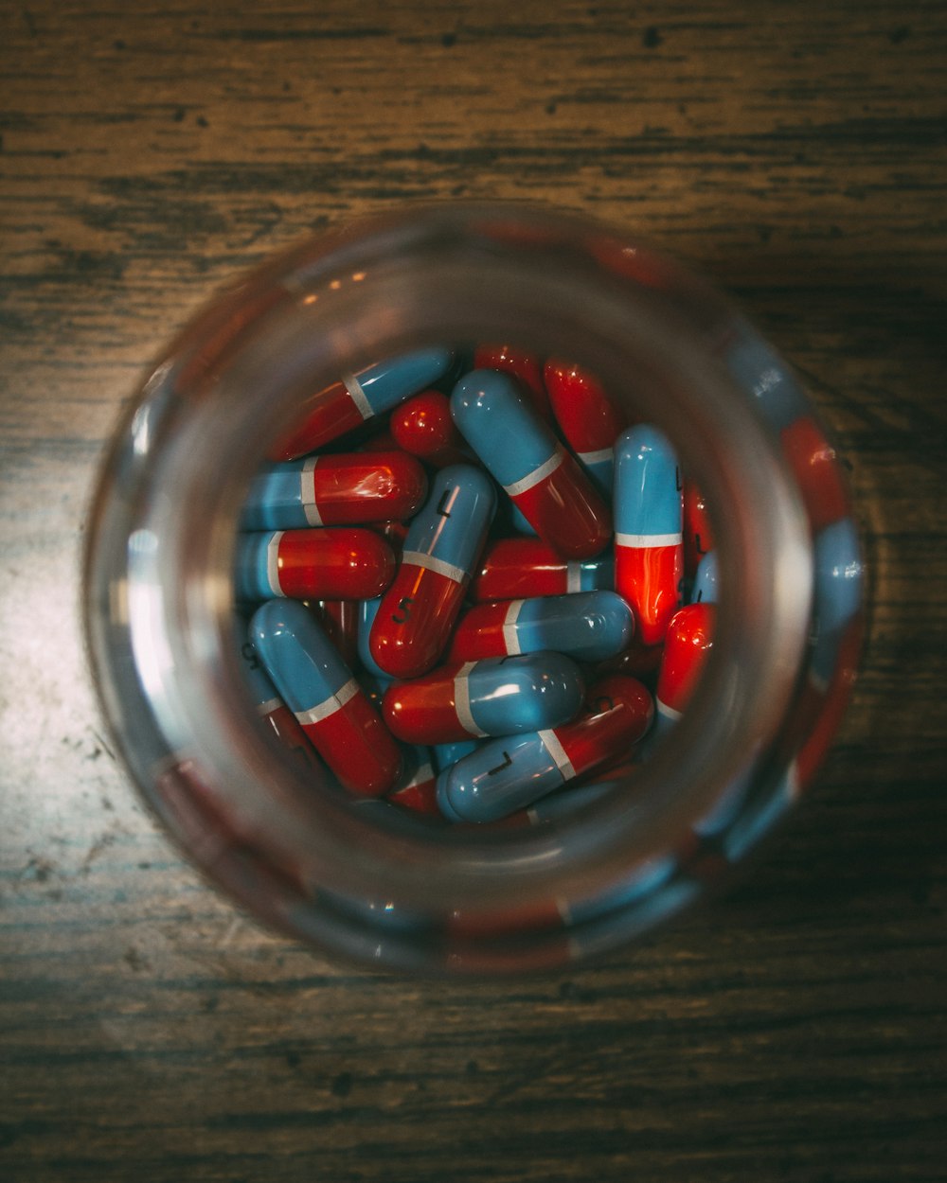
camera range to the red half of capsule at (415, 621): 13.0 cm.
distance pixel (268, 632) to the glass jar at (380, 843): 3.1 cm.
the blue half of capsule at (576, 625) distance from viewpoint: 12.8 cm.
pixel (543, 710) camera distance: 12.5 cm.
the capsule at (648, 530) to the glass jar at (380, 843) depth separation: 2.4 cm.
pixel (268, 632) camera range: 12.9 cm.
